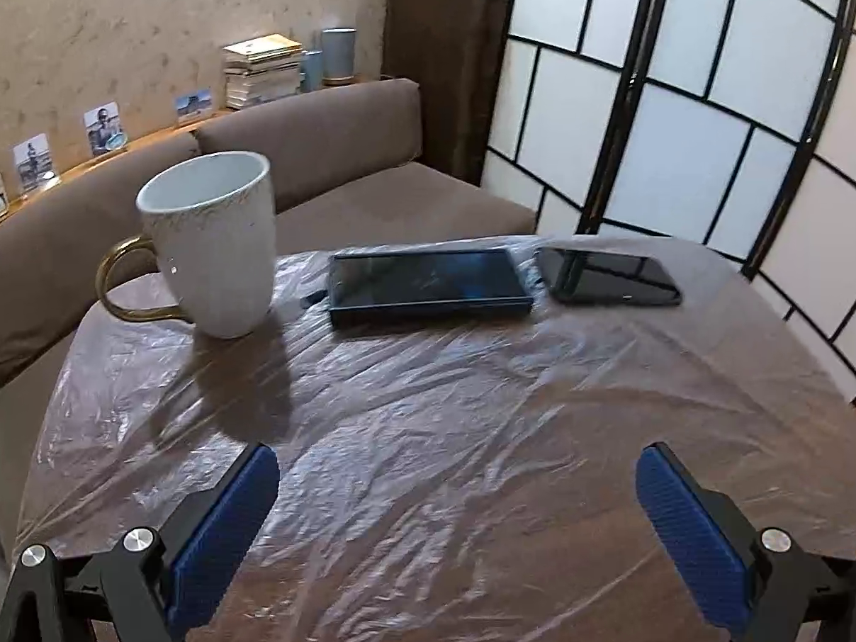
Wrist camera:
Would taping a card over the right half of the image leave the gold handle at pixel (133, 244) mostly uncovered?
1: no
2: yes
=> 2
Suppose the gold handle at pixel (133, 244) is moved to where the black tablet at pixel (417, 283) now sits. Which way does it go in the image, left or right?
1: left
2: right
=> 2
Assuming they are the same real size, which would fill less of this camera's frame, the black tablet at pixel (417, 283) or the gold handle at pixel (133, 244)?
1: the gold handle
2: the black tablet
=> 2
